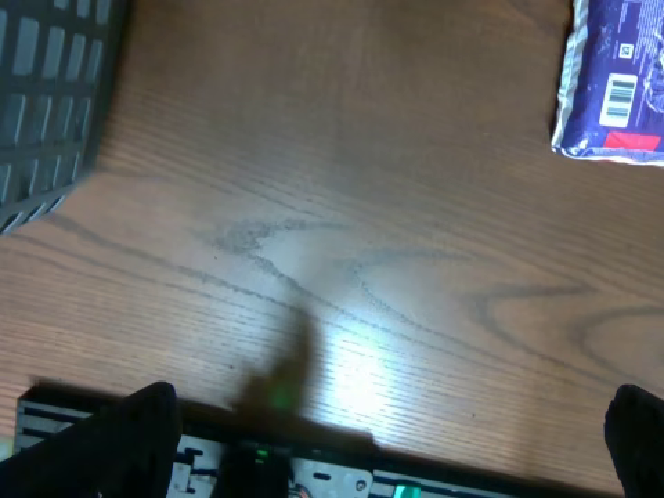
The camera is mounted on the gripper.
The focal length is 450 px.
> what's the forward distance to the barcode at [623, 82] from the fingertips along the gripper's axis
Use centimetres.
24.0
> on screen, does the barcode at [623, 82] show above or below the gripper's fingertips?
above
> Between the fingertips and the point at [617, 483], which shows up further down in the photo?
the point at [617, 483]
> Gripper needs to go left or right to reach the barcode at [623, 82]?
right
